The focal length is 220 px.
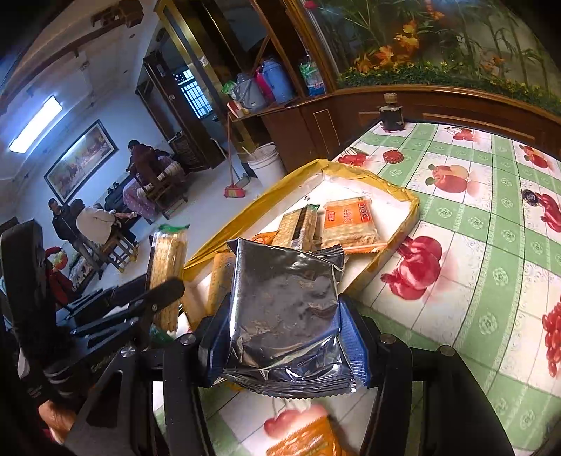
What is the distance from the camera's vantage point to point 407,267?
0.20 meters

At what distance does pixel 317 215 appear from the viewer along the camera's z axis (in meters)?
0.27

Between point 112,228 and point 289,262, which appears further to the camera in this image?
point 112,228

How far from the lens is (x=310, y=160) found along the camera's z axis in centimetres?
150.0

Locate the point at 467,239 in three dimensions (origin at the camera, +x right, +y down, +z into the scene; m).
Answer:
(0.213, -0.003, 0.187)

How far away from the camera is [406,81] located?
755 mm

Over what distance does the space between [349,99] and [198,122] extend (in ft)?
9.35

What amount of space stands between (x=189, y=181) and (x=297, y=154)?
8.840 ft

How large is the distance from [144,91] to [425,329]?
4992mm

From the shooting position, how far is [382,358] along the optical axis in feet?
0.21

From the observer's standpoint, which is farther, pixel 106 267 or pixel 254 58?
pixel 106 267

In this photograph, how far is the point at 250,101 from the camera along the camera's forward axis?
1.41 meters

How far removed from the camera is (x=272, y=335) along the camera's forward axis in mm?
93

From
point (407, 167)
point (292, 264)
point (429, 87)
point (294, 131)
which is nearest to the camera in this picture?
point (292, 264)

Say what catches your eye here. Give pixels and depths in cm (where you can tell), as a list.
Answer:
- green-and-white checked tablecloth (491, 246)
- foil pouch (286, 316): 10.0 cm

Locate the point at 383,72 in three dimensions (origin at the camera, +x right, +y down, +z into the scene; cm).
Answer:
(52.4, -91.4, 80.8)

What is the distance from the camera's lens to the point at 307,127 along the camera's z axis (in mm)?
1276

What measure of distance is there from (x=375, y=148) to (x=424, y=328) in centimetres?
36.6
